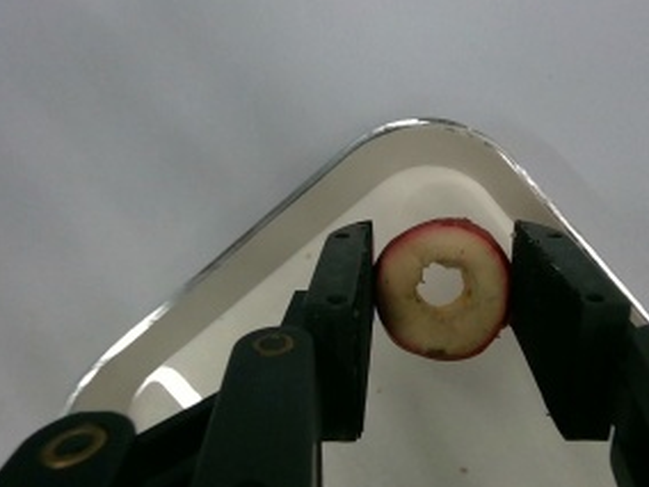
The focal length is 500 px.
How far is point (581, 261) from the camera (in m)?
0.080
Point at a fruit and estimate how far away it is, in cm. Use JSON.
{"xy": [444, 332], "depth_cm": 8.7}
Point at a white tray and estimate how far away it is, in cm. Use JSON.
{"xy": [460, 442], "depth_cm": 13.5}
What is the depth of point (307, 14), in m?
0.153
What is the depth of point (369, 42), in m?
0.150
